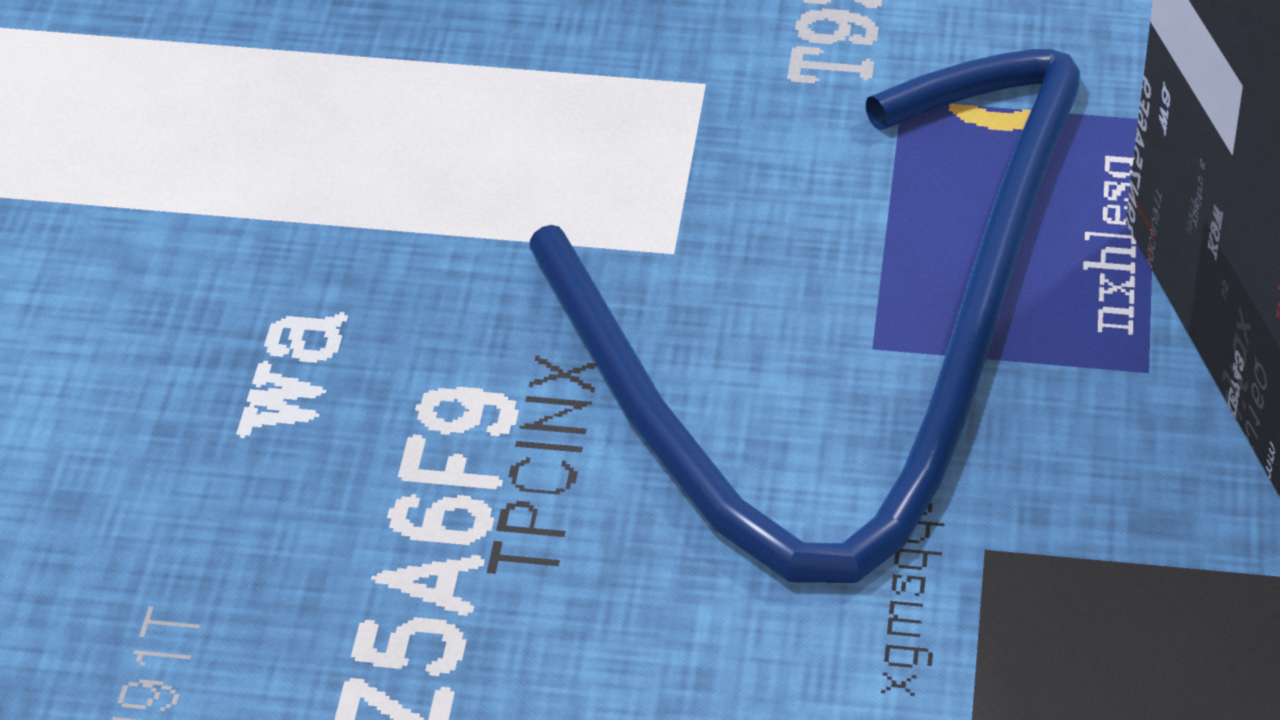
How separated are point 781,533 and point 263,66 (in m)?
0.151

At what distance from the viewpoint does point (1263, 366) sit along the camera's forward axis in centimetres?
53.6

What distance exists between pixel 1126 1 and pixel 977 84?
0.042 m

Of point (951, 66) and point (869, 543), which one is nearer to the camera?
point (869, 543)

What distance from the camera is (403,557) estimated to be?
20.81 inches

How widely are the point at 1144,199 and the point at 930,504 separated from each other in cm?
7.2

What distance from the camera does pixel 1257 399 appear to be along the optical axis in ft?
1.774

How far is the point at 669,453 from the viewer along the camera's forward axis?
1.767 ft

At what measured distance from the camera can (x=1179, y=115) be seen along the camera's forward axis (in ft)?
1.818

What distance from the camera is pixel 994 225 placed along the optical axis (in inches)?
22.78

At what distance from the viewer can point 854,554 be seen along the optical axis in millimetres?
521

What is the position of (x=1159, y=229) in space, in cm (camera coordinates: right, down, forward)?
(8.4, -2.1, 57.2)

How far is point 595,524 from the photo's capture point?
534mm

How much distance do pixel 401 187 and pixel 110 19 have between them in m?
0.072

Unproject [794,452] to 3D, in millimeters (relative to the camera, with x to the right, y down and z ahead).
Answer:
(24, 14, 546)

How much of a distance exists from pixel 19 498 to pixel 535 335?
86 mm

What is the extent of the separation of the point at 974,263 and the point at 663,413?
0.064m

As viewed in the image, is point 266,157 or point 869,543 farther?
point 266,157

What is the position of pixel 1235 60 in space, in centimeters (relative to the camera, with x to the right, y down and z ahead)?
(8.9, -4.5, 52.7)

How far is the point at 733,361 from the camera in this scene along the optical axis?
0.562 meters
